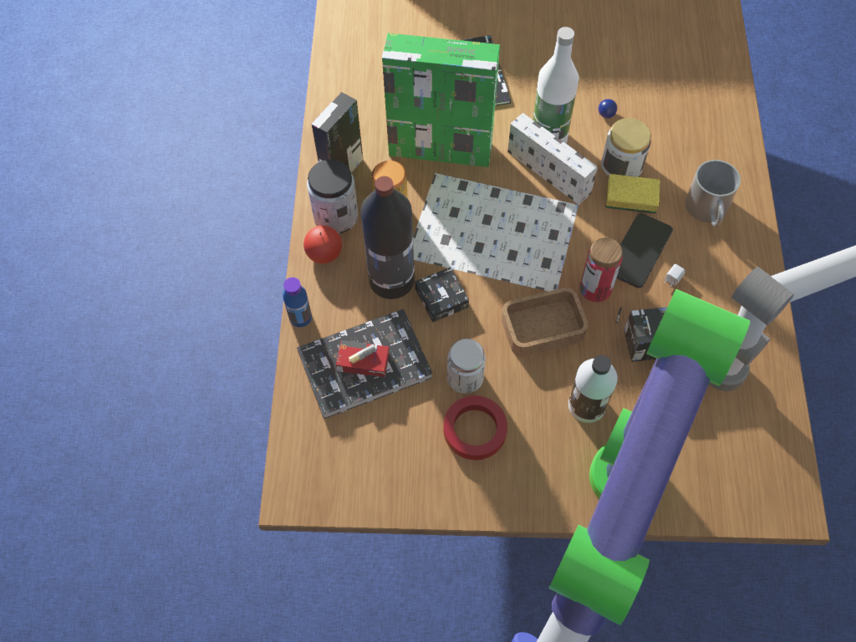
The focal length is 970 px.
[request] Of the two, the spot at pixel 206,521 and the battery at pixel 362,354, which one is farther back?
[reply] the spot at pixel 206,521
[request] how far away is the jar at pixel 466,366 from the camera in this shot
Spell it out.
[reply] five feet
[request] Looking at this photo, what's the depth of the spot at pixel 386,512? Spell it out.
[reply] five feet
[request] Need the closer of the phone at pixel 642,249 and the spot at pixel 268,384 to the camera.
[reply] the phone at pixel 642,249
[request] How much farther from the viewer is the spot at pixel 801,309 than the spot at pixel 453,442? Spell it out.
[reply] three feet
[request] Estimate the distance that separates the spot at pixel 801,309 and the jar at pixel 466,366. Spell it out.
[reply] four feet
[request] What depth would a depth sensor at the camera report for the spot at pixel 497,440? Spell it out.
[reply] six feet
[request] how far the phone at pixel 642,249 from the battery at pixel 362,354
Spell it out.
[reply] two feet
